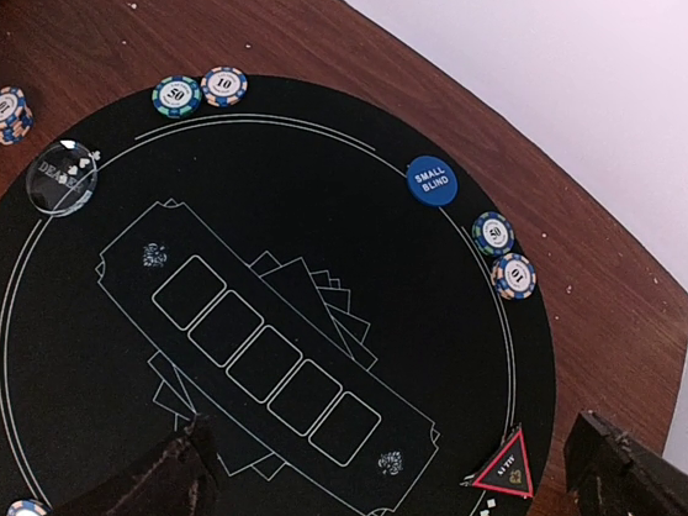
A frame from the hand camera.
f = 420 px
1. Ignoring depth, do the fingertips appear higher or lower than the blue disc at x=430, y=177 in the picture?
lower
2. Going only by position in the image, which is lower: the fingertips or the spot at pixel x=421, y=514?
the spot at pixel x=421, y=514
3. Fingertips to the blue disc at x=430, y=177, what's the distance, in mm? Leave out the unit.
290
